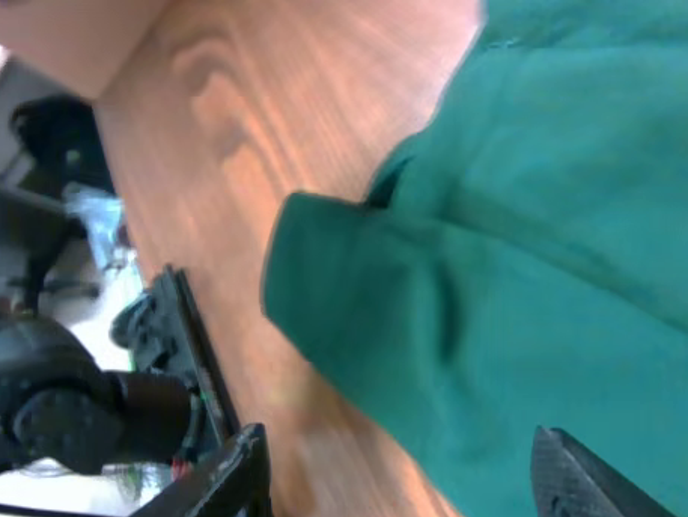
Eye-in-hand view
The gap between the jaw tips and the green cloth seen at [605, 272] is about 19 centimeters.
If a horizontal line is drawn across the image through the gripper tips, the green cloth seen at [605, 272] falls above it.
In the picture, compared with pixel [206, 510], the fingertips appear higher.
